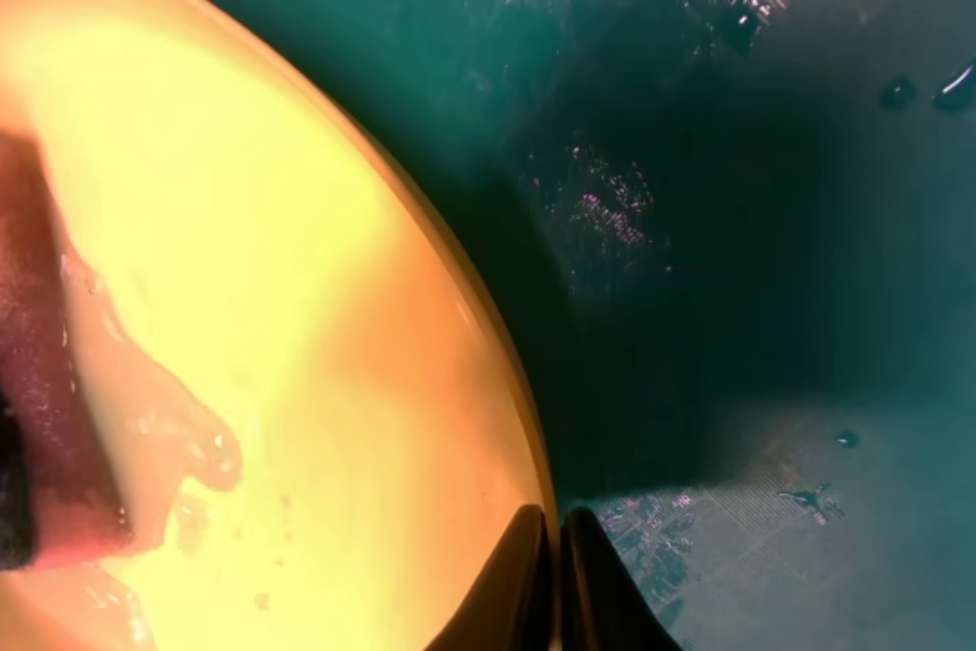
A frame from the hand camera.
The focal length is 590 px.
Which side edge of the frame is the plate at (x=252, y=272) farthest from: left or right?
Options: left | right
right

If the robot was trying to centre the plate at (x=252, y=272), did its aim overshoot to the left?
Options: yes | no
no

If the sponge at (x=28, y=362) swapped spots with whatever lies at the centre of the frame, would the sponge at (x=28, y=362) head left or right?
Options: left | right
right

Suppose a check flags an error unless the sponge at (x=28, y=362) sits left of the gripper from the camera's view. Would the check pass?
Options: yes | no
yes

